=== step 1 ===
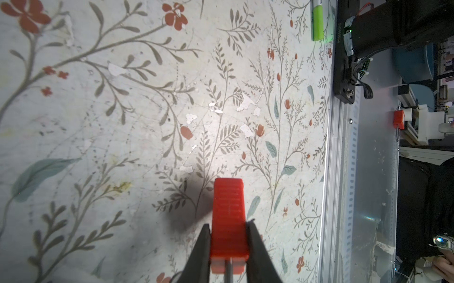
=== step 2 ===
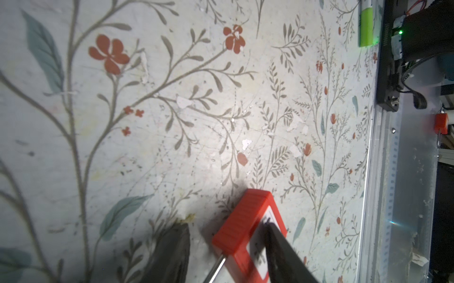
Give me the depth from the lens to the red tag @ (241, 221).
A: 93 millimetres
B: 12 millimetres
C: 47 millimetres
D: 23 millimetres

A

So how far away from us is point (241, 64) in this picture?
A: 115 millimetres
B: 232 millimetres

A

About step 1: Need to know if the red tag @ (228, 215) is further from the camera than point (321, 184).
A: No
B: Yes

A

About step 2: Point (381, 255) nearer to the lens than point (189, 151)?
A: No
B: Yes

A

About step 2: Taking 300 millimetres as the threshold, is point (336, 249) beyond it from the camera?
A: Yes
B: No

B

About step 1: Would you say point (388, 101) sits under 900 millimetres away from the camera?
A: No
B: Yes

B

